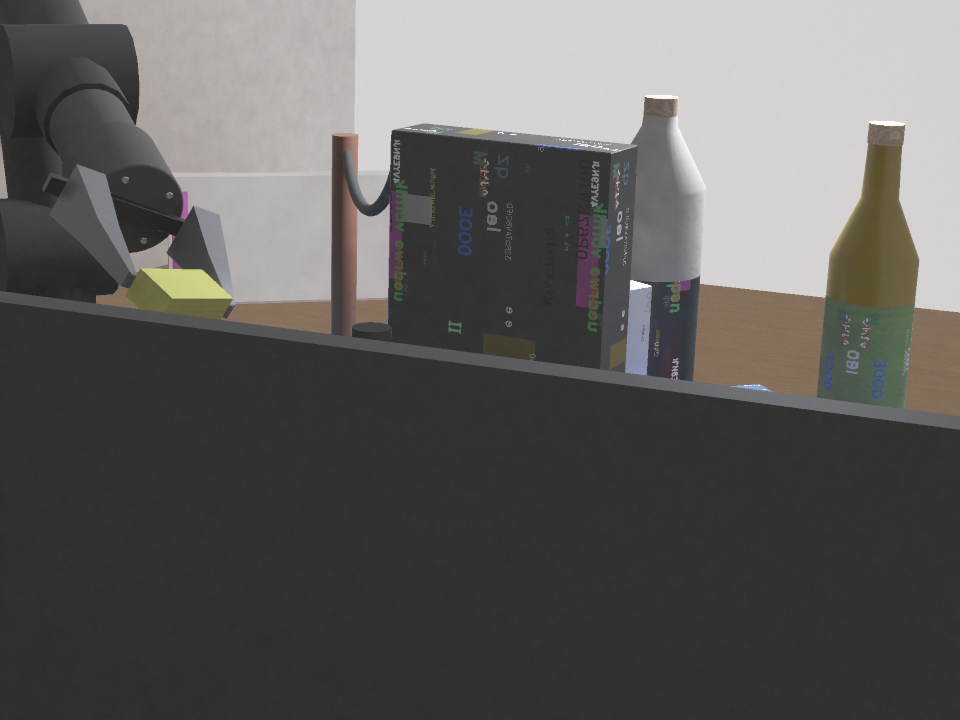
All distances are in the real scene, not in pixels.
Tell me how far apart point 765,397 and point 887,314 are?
27.77 inches

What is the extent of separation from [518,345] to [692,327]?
244 mm

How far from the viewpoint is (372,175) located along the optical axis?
2.91 m

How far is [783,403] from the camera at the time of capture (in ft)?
2.42

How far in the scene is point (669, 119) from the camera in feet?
4.75

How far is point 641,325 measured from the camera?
1.41 m

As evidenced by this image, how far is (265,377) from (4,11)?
0.62m

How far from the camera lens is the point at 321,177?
113.76 inches

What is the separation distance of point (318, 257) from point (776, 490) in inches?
87.96

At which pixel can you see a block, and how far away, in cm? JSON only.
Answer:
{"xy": [179, 293], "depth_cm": 102.2}

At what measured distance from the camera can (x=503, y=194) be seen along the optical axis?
4.205ft

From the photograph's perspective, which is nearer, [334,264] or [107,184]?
[107,184]

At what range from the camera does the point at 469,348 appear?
1327 mm

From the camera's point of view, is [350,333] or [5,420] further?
[350,333]

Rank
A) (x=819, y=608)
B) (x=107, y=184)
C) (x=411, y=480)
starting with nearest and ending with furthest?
1. (x=819, y=608)
2. (x=411, y=480)
3. (x=107, y=184)

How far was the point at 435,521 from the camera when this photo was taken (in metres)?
0.81

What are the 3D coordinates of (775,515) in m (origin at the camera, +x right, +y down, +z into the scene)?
(0.133, 0.070, 0.748)

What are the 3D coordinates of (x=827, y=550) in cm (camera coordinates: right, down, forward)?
(15.5, 8.5, 74.3)
